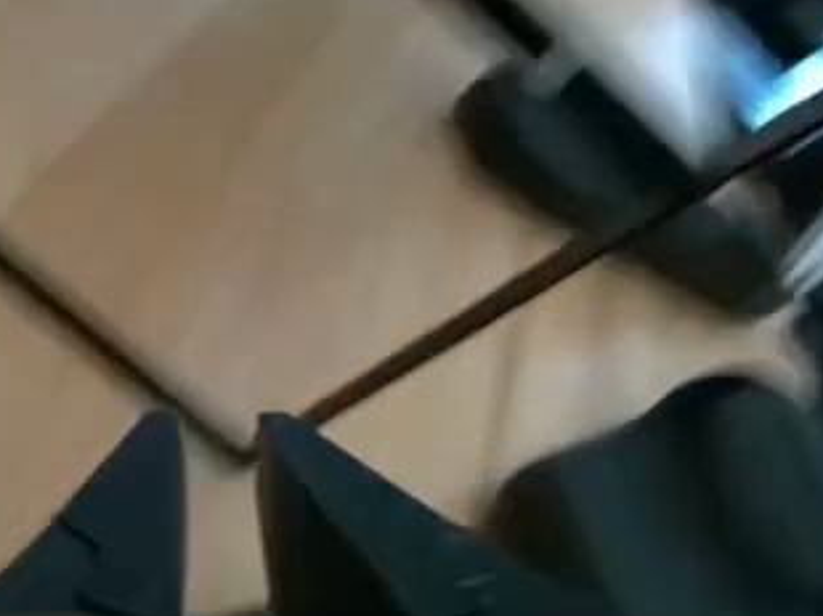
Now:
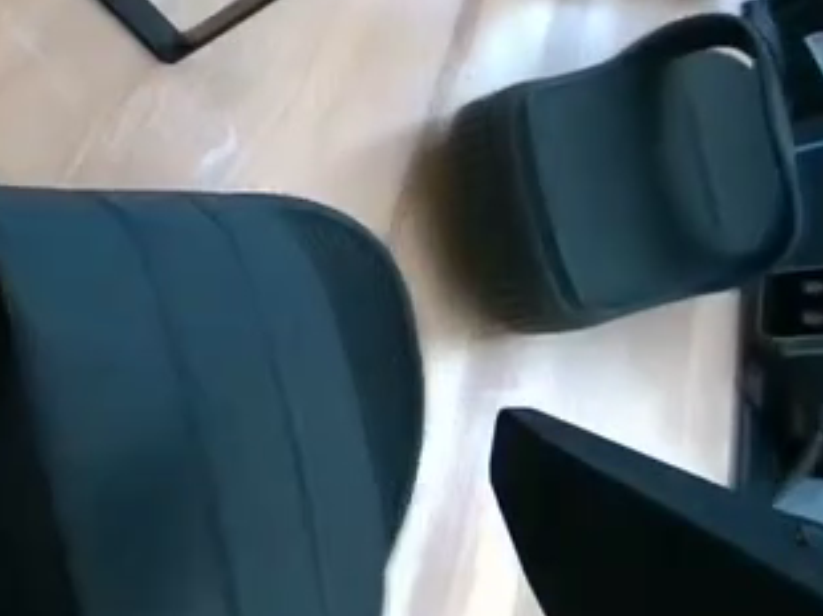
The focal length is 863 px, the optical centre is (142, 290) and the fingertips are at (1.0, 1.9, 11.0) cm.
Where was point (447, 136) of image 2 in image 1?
[501, 502]
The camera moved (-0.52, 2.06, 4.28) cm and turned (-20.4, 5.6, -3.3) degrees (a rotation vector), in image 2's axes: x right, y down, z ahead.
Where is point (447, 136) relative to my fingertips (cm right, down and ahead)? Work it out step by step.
Same point in image 1: (501, 502)
Lens distortion: small
Without the rotation = (501, 502) rotated by (20.4, -5.6, 3.3) degrees = (394, 205)
Disparity in y = 205 − 136 = 69 px
Pixels from centre = 205 − 290 = -85 px
Depth = (focal length × move down − pixels from centre × move ahead) / disparity = (863 × 2.06 − (-85) × 4.28) / 69 = (1777.78 − (-363.8)) / 69 = 2141.58 / 69 = 31.0 cm
Right of the camera = (x − centre x) × depth / focal length = (447 − 142) × 31.0 / 863 = 11.0 cm
Down from the camera = (y − centre y) × depth / focal length = (136 − 290) × 31.0 / 863 = -5.5 cm
Offset = (right, down, depth) − fingertips = (11.0, -5.5, 31.0) − (1.0, 1.9, 11.0) = (10.0, -7.4, 20.0) cm
Between the fingers? no
